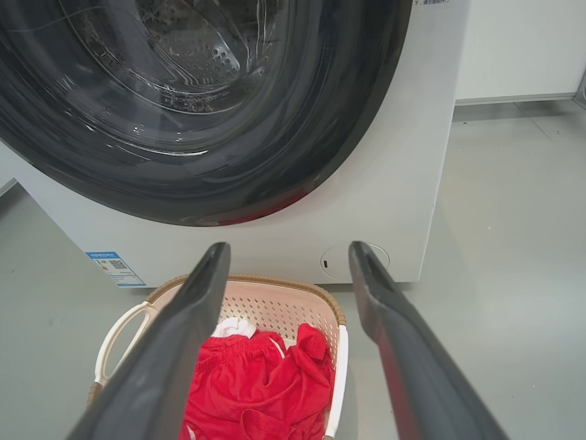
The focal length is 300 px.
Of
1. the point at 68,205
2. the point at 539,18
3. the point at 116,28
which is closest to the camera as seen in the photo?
the point at 116,28

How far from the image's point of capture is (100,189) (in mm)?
406

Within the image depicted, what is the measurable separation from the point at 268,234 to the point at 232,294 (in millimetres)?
106

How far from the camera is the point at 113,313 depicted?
621mm

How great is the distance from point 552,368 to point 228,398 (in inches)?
18.00

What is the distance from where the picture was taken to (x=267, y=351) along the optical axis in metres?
0.414

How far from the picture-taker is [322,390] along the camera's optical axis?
378 millimetres

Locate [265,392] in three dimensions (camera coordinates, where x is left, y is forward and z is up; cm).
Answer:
(3.5, 36.8, -22.1)

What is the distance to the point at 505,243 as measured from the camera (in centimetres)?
56.8

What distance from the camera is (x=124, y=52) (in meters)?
0.370

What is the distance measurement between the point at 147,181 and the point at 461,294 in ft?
1.725

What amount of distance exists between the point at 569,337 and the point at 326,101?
49.7 centimetres

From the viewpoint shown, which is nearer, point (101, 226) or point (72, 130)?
point (72, 130)

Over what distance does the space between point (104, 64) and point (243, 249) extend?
300mm

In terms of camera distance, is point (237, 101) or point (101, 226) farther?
point (101, 226)

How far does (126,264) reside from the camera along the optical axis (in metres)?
0.557

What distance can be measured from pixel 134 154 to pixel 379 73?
30.5 centimetres

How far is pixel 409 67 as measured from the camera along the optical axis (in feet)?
0.979

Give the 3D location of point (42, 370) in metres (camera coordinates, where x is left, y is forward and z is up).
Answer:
(0.486, 0.554, -0.289)

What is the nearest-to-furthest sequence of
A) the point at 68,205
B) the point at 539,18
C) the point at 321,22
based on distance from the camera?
the point at 321,22, the point at 68,205, the point at 539,18

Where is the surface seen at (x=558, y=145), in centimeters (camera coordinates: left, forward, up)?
(-70.6, 77.0, 19.8)

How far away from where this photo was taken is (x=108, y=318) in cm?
61.5

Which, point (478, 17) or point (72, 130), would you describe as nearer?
point (72, 130)
